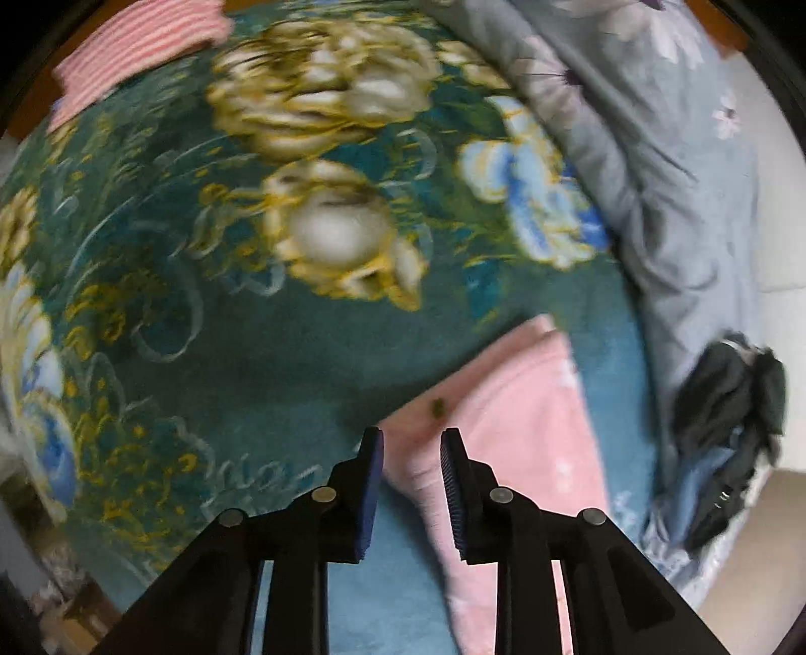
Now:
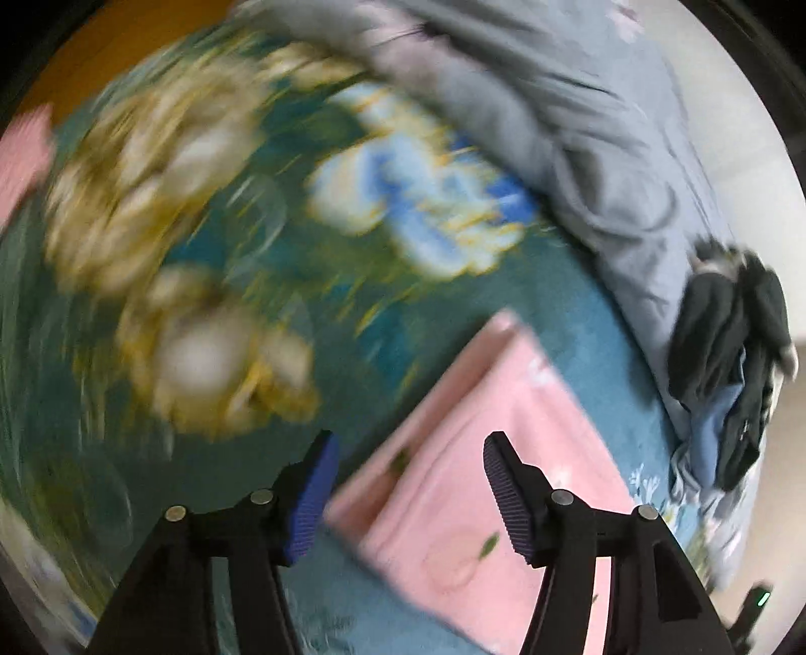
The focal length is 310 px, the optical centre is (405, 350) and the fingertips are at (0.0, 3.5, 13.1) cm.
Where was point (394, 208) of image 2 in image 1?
[511, 196]
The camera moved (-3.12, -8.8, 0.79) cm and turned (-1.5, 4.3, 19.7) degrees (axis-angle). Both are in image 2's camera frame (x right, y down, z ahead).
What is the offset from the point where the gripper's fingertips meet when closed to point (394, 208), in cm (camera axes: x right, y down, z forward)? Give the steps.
In image 1: (511, 196)
Lens distortion: too large to triangulate
Estimated depth ≈ 21.2 cm
Right of the camera ≈ -0.9 cm
Down from the camera ≈ -10.5 cm
Offset = (right, down, depth) - fingertips = (-0.9, -10.5, 21.2) - (0.0, 3.5, 13.1) = (-0.9, -14.0, 8.1) cm
If I closed now, would that point be between the fingertips? no
